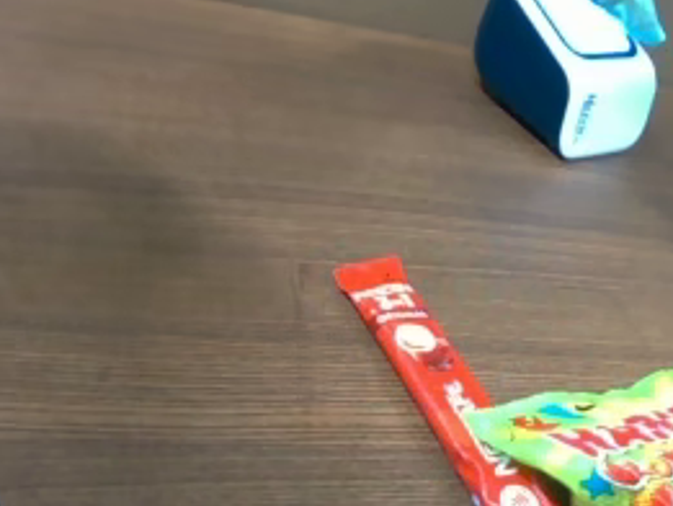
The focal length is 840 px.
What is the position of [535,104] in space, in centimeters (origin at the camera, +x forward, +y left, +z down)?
(53.2, -13.0, -9.7)

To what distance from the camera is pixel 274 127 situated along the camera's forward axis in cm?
48.0

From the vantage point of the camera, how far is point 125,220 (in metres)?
0.386

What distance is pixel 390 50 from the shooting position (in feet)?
1.973

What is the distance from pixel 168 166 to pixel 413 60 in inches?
9.38

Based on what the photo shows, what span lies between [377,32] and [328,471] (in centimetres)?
40.1

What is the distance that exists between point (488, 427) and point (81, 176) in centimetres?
22.1

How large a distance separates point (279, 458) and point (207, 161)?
7.33 inches

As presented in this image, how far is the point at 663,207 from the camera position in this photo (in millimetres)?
514

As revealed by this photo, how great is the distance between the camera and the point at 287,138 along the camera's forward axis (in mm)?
473

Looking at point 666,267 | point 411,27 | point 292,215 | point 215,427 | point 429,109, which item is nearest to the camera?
point 215,427

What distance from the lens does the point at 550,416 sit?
1.051 ft

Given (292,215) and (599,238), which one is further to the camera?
(599,238)

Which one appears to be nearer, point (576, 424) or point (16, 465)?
point (16, 465)

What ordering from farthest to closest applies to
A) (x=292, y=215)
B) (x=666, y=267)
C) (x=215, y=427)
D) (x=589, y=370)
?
(x=666, y=267) → (x=292, y=215) → (x=589, y=370) → (x=215, y=427)

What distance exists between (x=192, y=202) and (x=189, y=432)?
136 millimetres

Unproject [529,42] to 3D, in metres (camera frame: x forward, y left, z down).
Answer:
(0.521, -0.124, -0.135)

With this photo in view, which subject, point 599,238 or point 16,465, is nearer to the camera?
point 16,465

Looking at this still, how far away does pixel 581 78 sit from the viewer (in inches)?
19.57

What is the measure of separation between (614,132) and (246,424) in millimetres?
339

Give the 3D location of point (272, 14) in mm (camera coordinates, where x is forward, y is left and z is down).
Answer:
(601, 45, -171)

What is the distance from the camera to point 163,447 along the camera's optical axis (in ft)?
0.975

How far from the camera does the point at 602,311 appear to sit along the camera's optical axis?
16.33 inches
